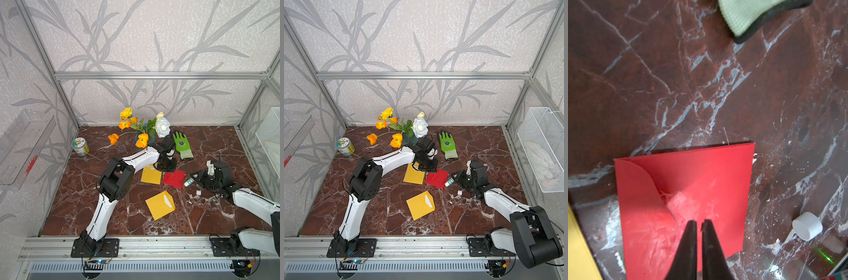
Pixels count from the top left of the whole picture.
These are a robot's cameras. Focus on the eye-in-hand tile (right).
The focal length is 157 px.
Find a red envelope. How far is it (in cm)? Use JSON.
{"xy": [707, 174], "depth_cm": 12.3}
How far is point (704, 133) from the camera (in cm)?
11.8
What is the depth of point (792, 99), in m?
0.15
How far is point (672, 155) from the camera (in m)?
0.11
